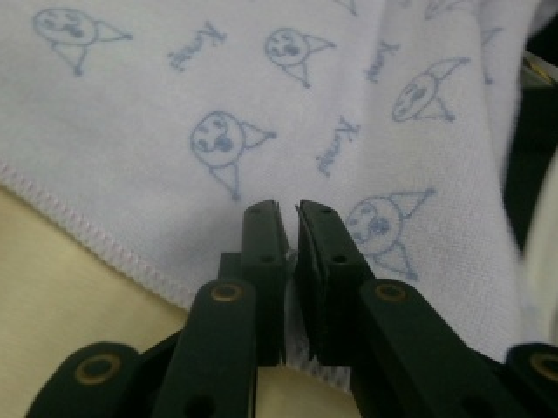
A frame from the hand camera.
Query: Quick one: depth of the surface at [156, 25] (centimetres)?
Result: Somewhere near 14.8 cm.
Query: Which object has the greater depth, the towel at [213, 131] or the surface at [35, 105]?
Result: I'd go with the towel at [213, 131].
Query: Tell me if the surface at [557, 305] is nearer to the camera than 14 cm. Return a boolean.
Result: False
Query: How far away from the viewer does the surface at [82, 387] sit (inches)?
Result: I'd estimate 2.0 in.
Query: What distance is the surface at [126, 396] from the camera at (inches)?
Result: It's 2.0 in away.
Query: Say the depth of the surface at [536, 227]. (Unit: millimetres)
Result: The camera is 234 mm from the surface at [536, 227].
